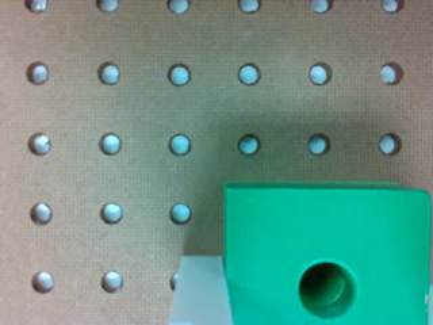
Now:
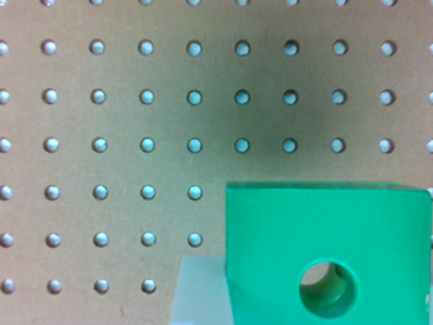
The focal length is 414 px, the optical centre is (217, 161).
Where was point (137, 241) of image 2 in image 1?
[96, 284]
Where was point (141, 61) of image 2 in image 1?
[100, 20]
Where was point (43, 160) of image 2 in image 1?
out of view
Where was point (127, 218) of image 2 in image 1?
[82, 251]
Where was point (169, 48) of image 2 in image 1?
[142, 0]
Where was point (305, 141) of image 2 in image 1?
[341, 138]
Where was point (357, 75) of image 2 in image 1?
[419, 41]
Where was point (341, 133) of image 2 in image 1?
[395, 126]
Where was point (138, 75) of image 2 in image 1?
[96, 41]
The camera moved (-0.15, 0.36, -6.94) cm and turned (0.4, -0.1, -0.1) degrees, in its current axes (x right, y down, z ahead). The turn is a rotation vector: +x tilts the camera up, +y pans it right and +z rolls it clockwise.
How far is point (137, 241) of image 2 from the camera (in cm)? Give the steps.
Same point in image 1: (96, 284)
Lens distortion: small
Corrected for the turn = (96, 284) rotated by (-0.4, 0.1, 0.1) degrees = (96, 287)
Disparity in y = 287 - 241 = 46 px
Pixels from centre = 287 - 161 = 126 px
Depth = (focal length * move down - pixels from centre * move ahead) / disparity = (414 * 0.36 - 126 * (-6.94)) / 46 = (149.04 - (-874.44)) / 46 = 1023.48 / 46 = 22.2 cm
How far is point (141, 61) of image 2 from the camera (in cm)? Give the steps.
Same point in image 1: (100, 20)
Lens distortion: small
Corrected for the turn = (100, 20) rotated by (-0.4, 0.1, 0.1) degrees = (101, 23)
Disparity in x = 101 - 141 = -40 px
Pixels from centre = 101 - 217 = -116 px
Depth = (focal length * move right - pixels from centre * move ahead) / disparity = (414 * (-0.15) - (-116) * (-6.94)) / (-40) = (-62.1 - 805.04) / (-40) = -867.14 / (-40) = 21.7 cm
